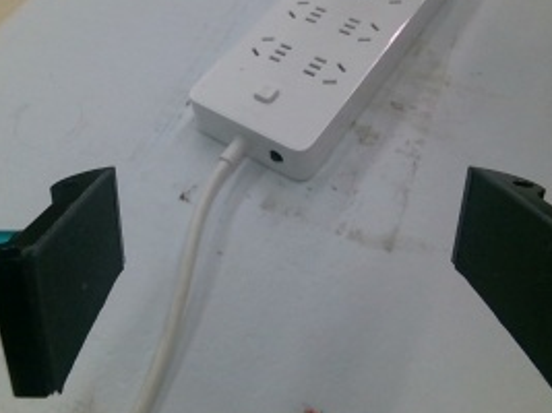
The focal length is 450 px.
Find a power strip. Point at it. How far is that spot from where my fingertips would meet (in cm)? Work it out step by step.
Where the fingertips would meet: at (289, 213), depth ≈ 11.2 cm
Power strip: at (286, 89), depth ≈ 26.2 cm
Forward = object depth - fingertip depth = 26.2 - 11.2 = 15.0 cm
Right of the fingertips ≈ 1.3 cm
Down from the fingertips ≈ -6.3 cm
Total distance = √(forward² + right² + down²) = √(15.0² + 1.3² + (-6.3)²) = 16.3 cm
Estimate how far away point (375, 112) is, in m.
0.28
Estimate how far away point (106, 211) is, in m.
0.10
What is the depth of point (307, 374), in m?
0.20
